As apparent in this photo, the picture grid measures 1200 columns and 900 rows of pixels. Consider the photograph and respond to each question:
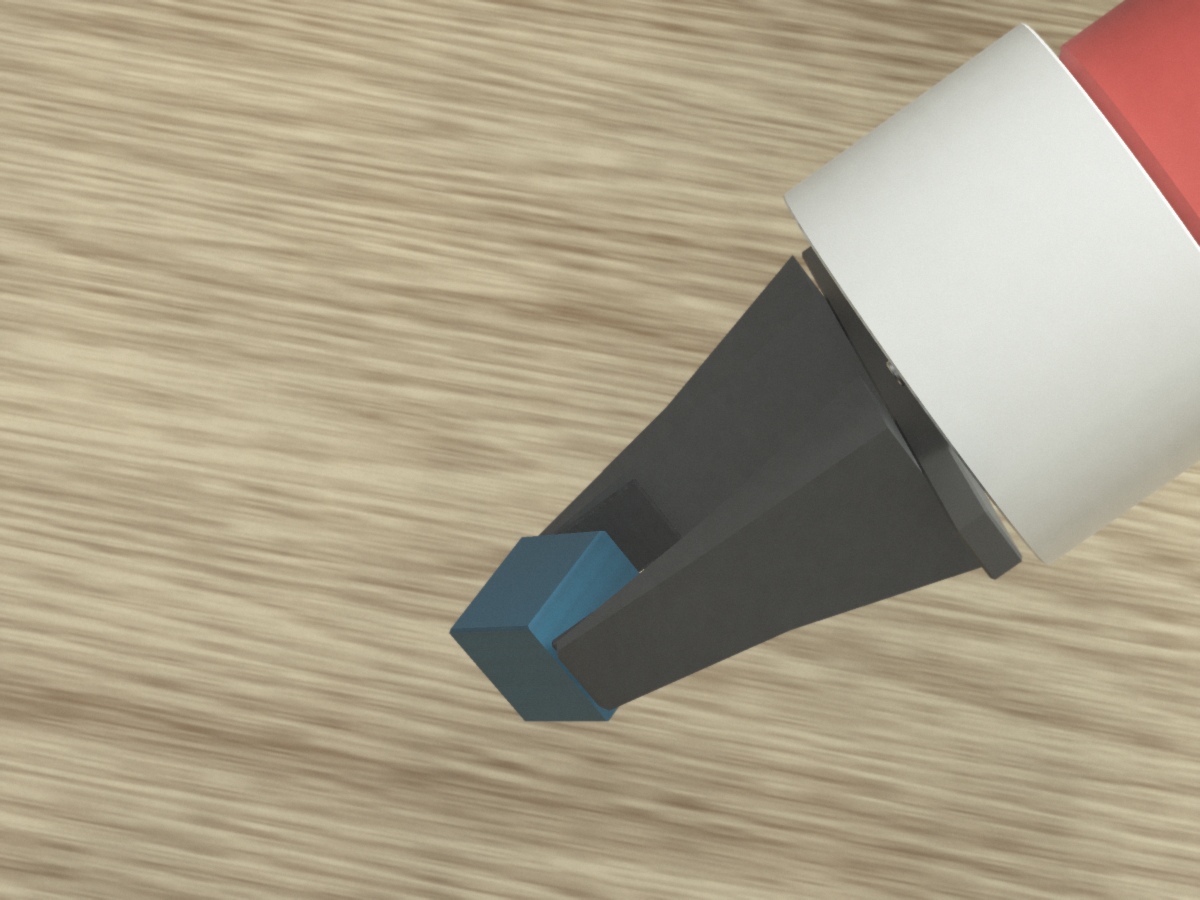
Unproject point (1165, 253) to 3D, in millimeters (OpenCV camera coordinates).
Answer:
(89, -31, 479)

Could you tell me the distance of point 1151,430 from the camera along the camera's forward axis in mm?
493

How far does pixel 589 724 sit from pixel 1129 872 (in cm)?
13.3

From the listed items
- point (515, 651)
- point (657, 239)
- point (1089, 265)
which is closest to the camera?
point (1089, 265)

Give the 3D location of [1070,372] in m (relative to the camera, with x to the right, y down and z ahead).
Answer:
(0.075, -0.012, 0.484)

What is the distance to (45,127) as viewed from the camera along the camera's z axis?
0.825 metres

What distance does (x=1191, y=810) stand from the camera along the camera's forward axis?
2.402ft

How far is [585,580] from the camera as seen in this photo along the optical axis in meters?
0.523

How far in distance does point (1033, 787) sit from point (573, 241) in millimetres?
193

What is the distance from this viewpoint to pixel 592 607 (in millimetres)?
523

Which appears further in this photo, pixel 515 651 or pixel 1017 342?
pixel 515 651

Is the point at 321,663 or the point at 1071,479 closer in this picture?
the point at 1071,479

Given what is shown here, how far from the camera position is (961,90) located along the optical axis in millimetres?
503

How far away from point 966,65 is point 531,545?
113 millimetres

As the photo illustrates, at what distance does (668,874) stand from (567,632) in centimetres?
21.7

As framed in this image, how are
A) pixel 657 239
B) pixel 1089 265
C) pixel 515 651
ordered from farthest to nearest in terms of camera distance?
pixel 657 239
pixel 515 651
pixel 1089 265

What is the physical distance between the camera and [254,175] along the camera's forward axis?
81.9cm

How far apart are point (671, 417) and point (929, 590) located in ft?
0.749

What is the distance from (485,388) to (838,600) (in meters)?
0.296

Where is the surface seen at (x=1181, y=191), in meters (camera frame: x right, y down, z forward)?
(0.092, -0.041, 0.485)

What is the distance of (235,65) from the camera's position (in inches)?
33.01

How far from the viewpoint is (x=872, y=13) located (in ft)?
2.808

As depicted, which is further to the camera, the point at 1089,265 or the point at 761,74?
the point at 761,74
